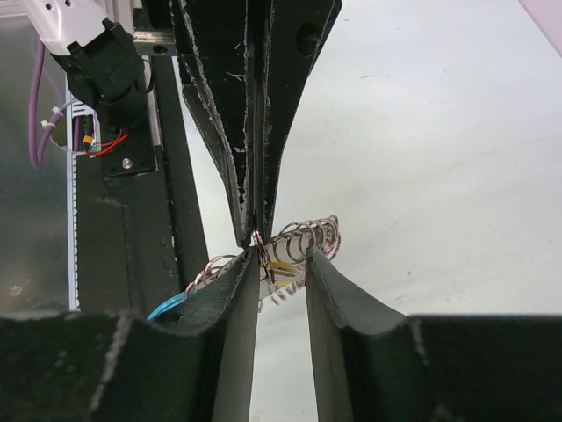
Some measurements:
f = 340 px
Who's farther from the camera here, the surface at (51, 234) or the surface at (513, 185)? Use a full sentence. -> Comparing the surface at (513, 185) and the surface at (51, 234), the more distant object is the surface at (513, 185).
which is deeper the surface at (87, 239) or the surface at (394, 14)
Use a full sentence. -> Of the surface at (87, 239) and the surface at (394, 14), the one sitting further away is the surface at (394, 14).
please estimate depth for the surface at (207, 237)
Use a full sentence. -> The surface at (207, 237) sits 0.451 meters from the camera.
